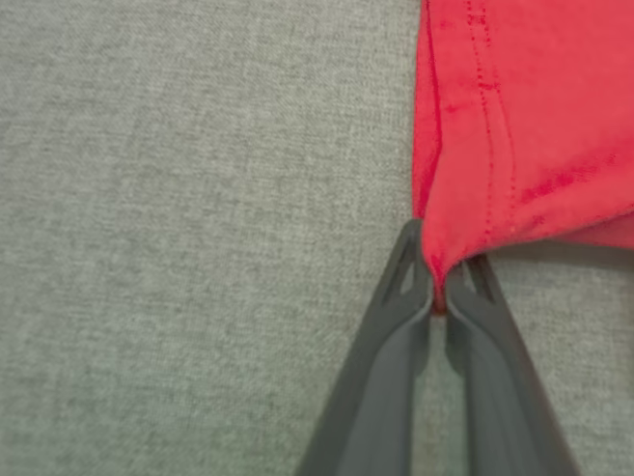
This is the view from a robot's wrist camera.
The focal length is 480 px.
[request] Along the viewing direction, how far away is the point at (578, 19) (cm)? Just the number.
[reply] 13.1
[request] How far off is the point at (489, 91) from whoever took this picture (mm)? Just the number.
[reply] 119
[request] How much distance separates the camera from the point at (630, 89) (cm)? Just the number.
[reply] 11.7
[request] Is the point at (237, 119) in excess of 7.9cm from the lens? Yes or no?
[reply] Yes
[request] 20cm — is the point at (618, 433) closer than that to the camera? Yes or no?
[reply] Yes
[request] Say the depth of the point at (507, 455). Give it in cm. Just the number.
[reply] 5.8
